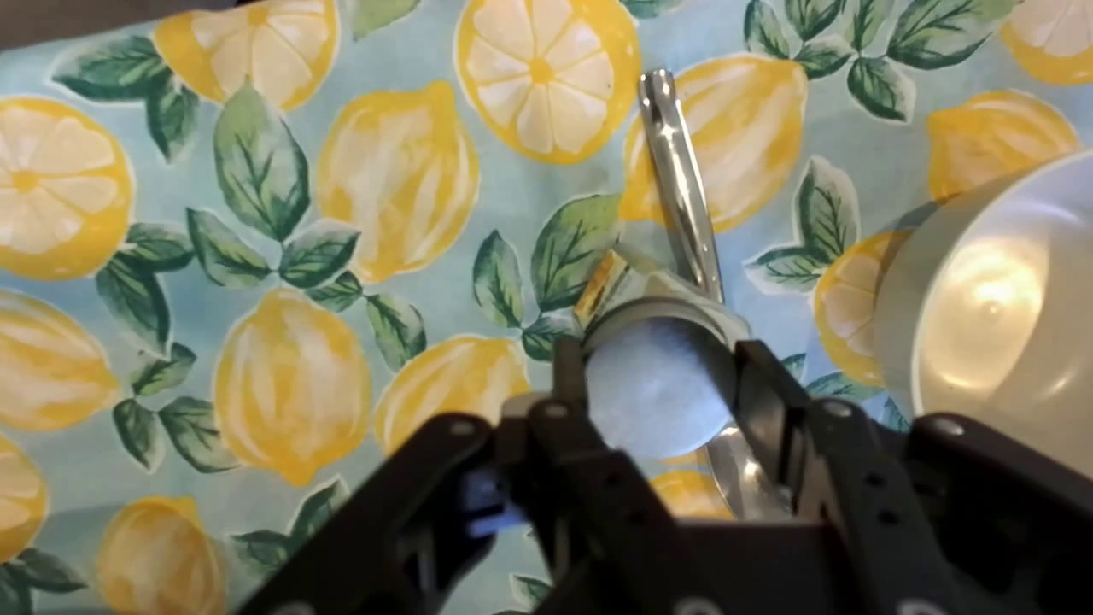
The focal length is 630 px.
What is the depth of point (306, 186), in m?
0.264
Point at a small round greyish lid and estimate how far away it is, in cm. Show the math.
Position in the image: (658, 368)
Edges: (657, 300), (662, 458)
Size in pixels = sqrt((662 - 657)**2 + (458 - 300)**2) = 158 px
Real size ~ 4.4 cm
Distance from the camera = focal length * real size / size in pixels = 630 * 4.4 / 158 = 17.5 cm
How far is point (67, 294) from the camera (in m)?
0.270
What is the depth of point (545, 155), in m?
0.265
